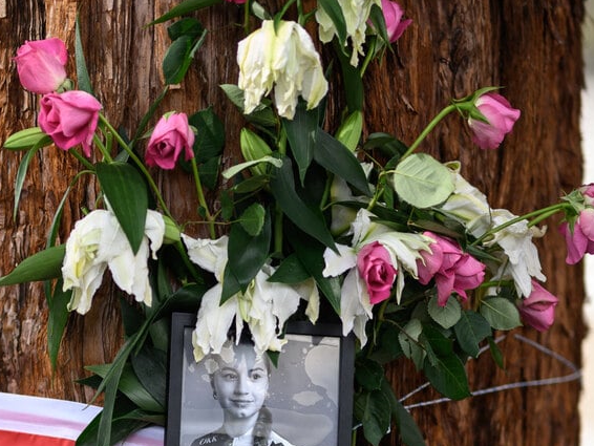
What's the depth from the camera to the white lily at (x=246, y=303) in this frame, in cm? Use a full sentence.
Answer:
Looking through the camera, the white lily at (x=246, y=303) is about 95.3 cm away.
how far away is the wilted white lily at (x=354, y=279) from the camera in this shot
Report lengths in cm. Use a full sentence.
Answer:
The wilted white lily at (x=354, y=279) appears at a camera distance of 95.0 cm.
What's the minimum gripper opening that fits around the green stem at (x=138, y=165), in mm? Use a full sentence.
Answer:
A grasp on the green stem at (x=138, y=165) requires a jaw opening of about 6 mm.
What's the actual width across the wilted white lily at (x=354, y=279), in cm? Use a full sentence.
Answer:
Side to side, the width of the wilted white lily at (x=354, y=279) is about 9.0 cm.
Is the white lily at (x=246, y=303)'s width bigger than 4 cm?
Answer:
Yep.
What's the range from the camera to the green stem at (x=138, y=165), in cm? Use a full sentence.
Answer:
The camera sees the green stem at (x=138, y=165) at a depth of 100.3 cm.
